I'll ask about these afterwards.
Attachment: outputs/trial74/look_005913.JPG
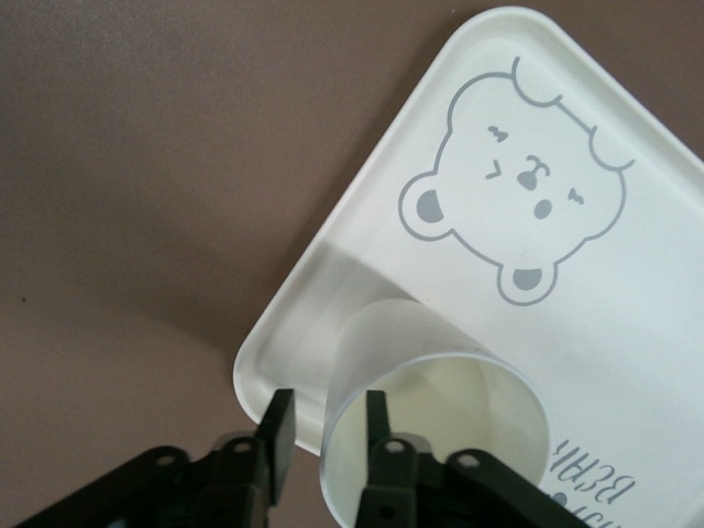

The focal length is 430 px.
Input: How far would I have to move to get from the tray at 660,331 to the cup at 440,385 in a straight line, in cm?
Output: Roughly 12.7 cm in a straight line.
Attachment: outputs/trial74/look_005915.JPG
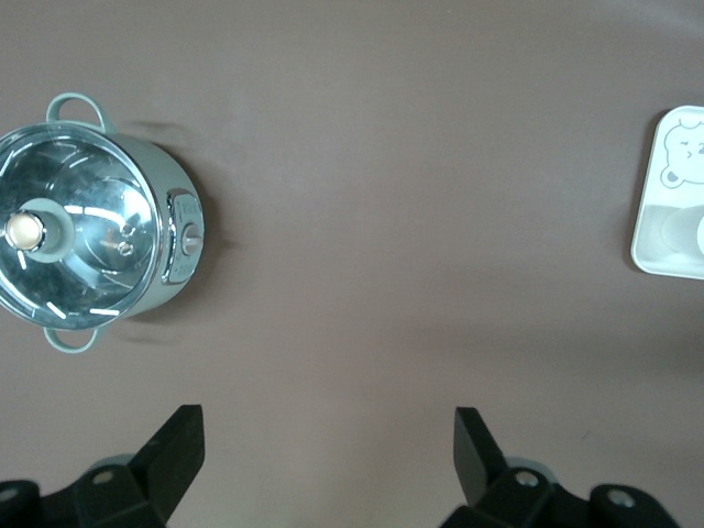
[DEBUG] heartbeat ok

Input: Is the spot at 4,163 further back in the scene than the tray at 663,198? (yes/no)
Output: No.
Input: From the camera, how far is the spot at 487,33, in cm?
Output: The spot at 487,33 sits about 56.1 cm away.
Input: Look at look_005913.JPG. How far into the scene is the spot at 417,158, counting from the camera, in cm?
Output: Roughly 19.1 cm from the viewpoint.
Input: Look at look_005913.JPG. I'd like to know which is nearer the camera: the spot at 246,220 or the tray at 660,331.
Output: The spot at 246,220 sits closer.
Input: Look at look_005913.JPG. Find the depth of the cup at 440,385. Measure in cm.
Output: It's roughly 21.0 cm from the lens.
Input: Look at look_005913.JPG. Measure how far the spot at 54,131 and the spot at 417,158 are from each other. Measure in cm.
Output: Best guess: 15.4 cm.
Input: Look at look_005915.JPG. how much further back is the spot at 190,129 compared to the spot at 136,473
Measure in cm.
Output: I'd say 48.5 cm.
